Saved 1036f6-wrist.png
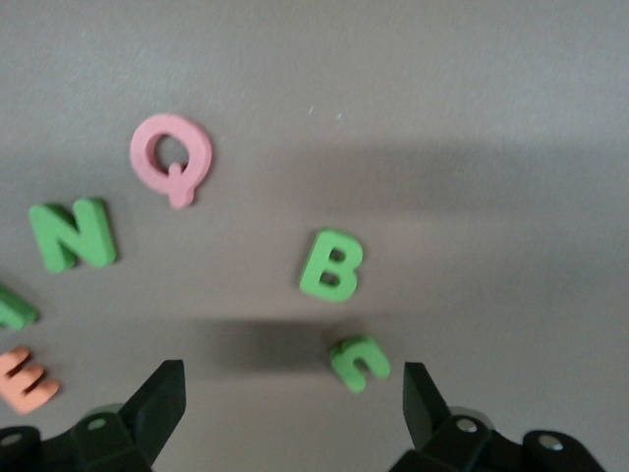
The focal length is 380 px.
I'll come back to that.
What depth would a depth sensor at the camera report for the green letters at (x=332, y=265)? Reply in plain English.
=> The green letters at (x=332, y=265) have a depth from the camera of 6.9 inches.
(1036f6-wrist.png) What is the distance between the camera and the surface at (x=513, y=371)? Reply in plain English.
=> The z-distance from the camera to the surface at (x=513, y=371) is 7.8 inches.
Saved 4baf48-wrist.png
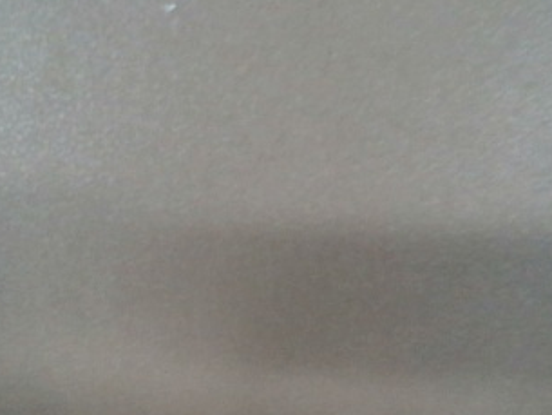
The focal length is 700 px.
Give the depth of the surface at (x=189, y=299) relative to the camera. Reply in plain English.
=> The depth at the surface at (x=189, y=299) is 5.7 inches.
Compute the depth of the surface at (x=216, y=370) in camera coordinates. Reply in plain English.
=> In this image, the depth of the surface at (x=216, y=370) is roughly 5.7 inches.
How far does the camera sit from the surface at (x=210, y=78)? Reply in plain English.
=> The estimated depth of the surface at (x=210, y=78) from the camera is 5.7 inches.
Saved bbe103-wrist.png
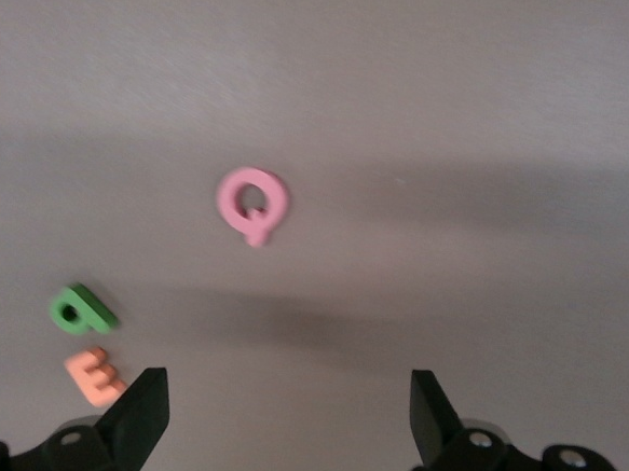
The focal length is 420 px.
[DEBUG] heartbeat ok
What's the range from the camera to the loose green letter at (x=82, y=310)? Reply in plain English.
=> The depth of the loose green letter at (x=82, y=310) is 9.1 inches.
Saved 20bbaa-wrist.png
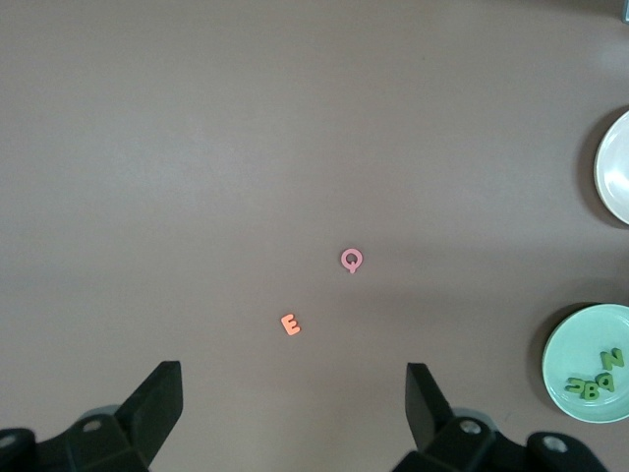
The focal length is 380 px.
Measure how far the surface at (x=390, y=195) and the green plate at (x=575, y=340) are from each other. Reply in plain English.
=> The distance of the surface at (x=390, y=195) from the green plate at (x=575, y=340) is about 15.4 inches.
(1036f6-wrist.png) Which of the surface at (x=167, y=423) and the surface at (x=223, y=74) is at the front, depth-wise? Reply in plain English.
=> Out of the surface at (x=167, y=423) and the surface at (x=223, y=74), closest to the camera is the surface at (x=167, y=423).
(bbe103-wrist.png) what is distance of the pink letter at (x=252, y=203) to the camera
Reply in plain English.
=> Along the camera's viewing axis, the pink letter at (x=252, y=203) is 8.5 inches out.
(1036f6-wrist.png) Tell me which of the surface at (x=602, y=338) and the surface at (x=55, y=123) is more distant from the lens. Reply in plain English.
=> Between the surface at (x=55, y=123) and the surface at (x=602, y=338), the one that lies farther from the camera is the surface at (x=602, y=338).
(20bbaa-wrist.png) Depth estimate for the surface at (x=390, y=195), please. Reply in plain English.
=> The surface at (x=390, y=195) lies at roughly 23.7 inches from the camera.
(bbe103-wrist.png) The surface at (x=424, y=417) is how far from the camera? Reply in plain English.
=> The camera sees the surface at (x=424, y=417) at a depth of 5.1 inches.
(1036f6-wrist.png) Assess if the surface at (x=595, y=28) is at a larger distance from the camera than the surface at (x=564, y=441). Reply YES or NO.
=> YES
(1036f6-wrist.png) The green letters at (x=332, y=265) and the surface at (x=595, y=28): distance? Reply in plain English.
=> The estimated distance from the surface at (x=595, y=28) to the green letters at (x=332, y=265) is 5.8 inches.
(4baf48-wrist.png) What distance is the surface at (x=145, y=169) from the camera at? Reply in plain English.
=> Seen from the camera, the surface at (x=145, y=169) lies at a depth of 5.7 inches.
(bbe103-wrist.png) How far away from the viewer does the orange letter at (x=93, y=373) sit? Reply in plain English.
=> Measured from the camera, the orange letter at (x=93, y=373) is 9.5 inches away.
